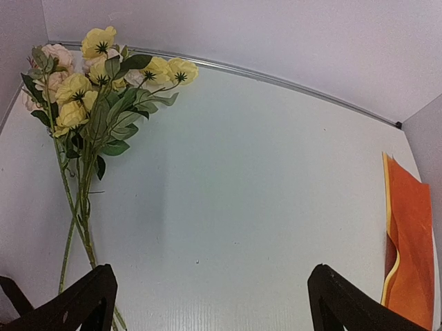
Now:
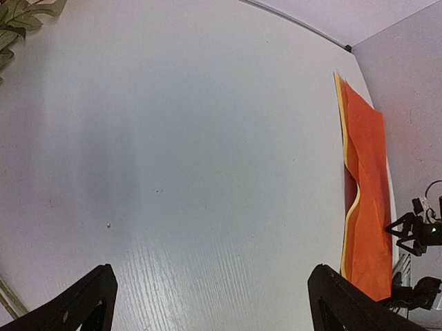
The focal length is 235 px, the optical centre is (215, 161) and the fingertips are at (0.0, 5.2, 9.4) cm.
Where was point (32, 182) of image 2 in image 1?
[145, 222]
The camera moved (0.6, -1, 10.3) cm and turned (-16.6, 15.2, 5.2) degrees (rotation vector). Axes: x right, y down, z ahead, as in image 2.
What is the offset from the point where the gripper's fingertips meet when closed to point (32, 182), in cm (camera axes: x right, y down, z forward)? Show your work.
Same point in image 1: (145, 222)
Lens distortion: too large to triangulate
Depth ≈ 17.6 cm
Right of the camera ≈ -17.3 cm
Down from the camera ≈ 2.0 cm
Offset = (right, down, depth) - fingertips = (-17.3, 2.0, 17.6) - (0.0, 5.2, 9.4) = (-17.3, -3.2, 8.2) cm
Between the fingers? no
